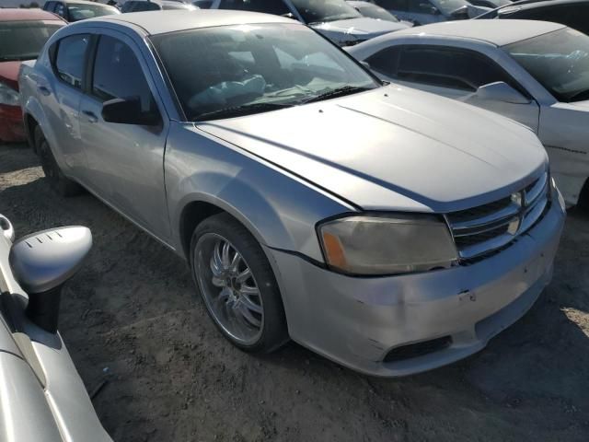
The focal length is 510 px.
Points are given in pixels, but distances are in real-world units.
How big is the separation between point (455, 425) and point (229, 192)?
144 centimetres

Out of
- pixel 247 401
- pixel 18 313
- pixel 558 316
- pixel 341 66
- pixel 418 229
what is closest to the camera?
pixel 18 313

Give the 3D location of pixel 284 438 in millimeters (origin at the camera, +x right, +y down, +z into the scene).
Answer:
(-42, 937, 2207)

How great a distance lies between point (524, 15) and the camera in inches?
233

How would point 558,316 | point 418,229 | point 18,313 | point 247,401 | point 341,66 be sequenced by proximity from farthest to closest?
point 341,66 > point 558,316 > point 247,401 > point 418,229 > point 18,313

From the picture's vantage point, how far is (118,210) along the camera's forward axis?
11.9 feet

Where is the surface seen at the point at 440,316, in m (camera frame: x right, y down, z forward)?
(0.58, 0.38, 2.05)

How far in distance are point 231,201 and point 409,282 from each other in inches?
34.8

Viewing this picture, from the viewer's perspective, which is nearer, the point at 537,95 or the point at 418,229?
the point at 418,229

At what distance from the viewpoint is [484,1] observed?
13242mm

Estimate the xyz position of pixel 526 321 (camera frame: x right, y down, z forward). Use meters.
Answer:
(1.29, 0.56, 2.86)

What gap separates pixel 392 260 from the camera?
6.67 feet

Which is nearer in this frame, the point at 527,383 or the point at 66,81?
the point at 527,383

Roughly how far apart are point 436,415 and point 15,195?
4.45 m

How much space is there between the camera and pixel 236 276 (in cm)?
259

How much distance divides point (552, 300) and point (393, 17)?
9130 millimetres

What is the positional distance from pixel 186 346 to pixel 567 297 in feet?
7.37

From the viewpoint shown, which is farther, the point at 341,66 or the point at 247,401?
the point at 341,66

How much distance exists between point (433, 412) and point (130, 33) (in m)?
2.77

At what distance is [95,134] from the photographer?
11.3 ft

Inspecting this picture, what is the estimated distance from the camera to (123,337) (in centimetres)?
289

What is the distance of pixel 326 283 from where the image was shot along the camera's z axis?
6.82 ft

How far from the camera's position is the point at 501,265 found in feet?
7.19
